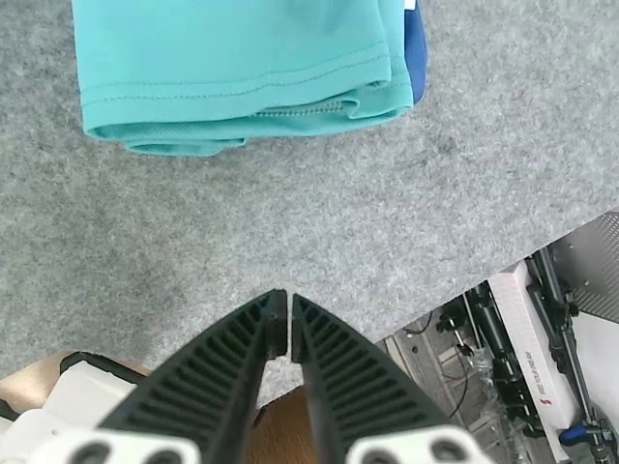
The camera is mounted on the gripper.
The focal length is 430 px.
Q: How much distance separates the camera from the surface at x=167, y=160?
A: 24.9 cm
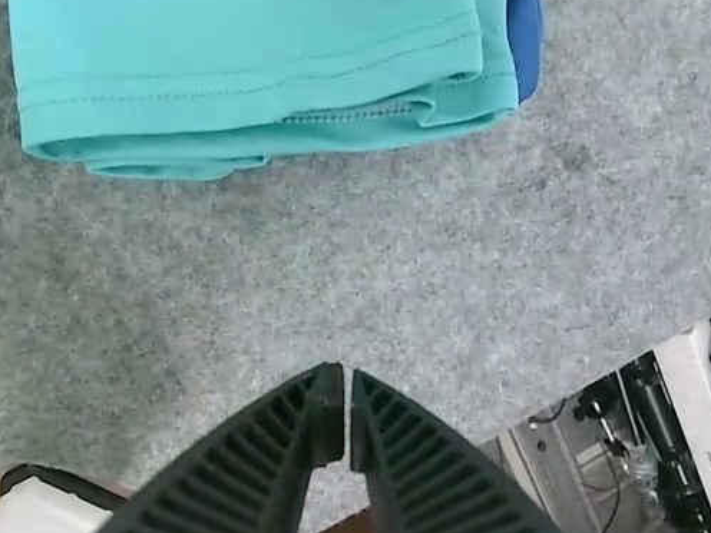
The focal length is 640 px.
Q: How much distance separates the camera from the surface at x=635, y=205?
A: 29.5 cm
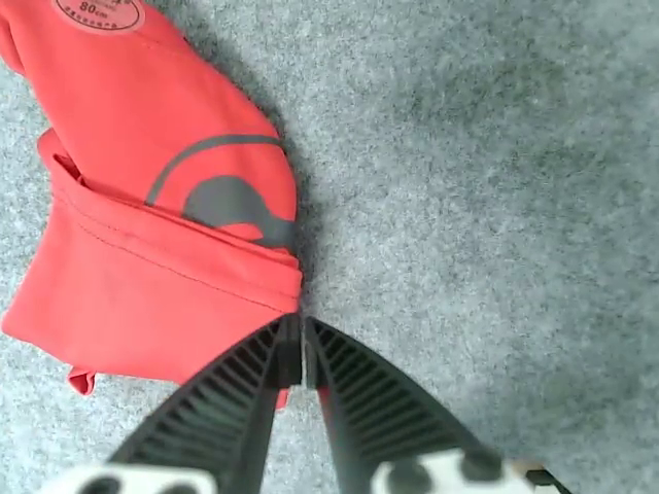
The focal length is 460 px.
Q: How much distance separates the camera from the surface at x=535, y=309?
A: 23.3 cm
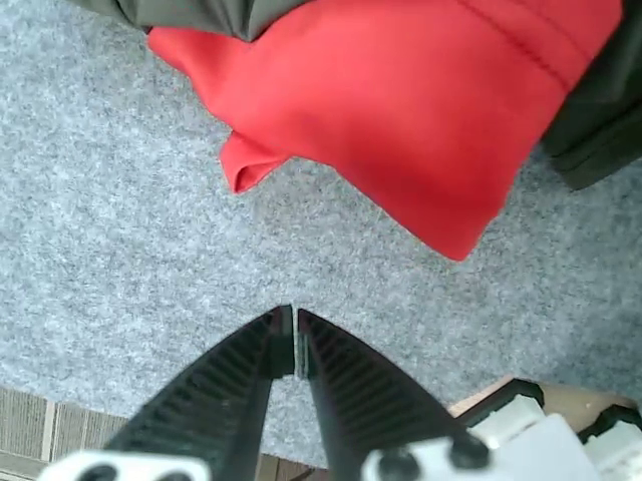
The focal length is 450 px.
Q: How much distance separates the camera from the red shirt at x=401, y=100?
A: 11.6 cm
